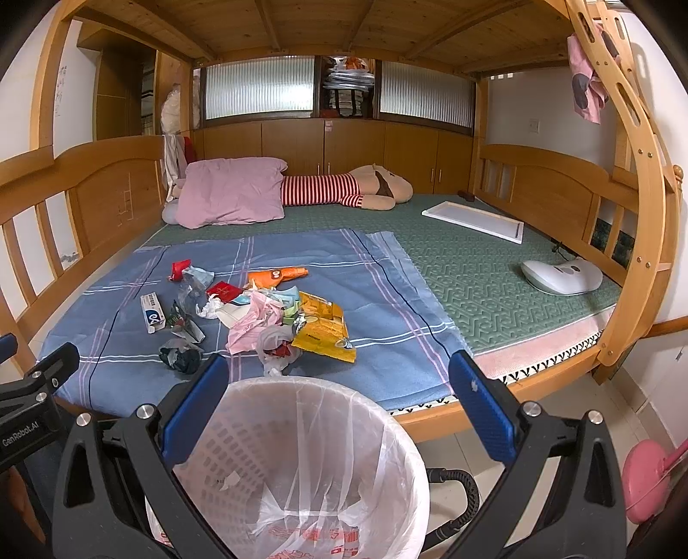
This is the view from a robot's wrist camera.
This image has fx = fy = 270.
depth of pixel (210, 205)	102.2 cm.
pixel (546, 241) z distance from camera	101.5 cm.
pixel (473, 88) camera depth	139.1 cm.
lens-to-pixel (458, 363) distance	10.0 cm.
